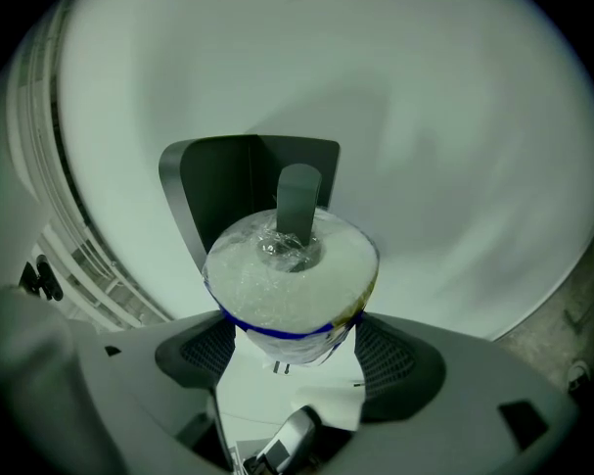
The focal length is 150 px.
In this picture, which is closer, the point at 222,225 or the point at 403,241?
the point at 222,225

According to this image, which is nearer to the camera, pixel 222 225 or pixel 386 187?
pixel 222 225

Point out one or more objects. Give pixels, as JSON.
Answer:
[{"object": "roll", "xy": [290, 279]}]

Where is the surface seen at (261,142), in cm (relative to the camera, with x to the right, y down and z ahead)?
(-3.3, -8.9, 12.2)

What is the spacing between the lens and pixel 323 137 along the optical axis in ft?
0.367

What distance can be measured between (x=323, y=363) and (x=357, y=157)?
0.934m

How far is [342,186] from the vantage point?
5.23 inches

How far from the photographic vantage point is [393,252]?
0.159 m

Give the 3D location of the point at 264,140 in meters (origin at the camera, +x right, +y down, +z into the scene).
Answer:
(-0.030, -0.090, 0.121)

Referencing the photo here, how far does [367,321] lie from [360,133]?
13.5cm

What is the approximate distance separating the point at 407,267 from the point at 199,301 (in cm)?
66.2

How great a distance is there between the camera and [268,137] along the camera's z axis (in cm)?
11.9

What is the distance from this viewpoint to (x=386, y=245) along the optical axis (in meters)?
0.157

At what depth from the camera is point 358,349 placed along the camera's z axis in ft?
0.246

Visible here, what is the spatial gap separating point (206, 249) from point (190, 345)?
56 millimetres

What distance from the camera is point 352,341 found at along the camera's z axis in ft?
1.162

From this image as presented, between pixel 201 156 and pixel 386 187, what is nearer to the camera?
pixel 201 156

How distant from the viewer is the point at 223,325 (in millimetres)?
70
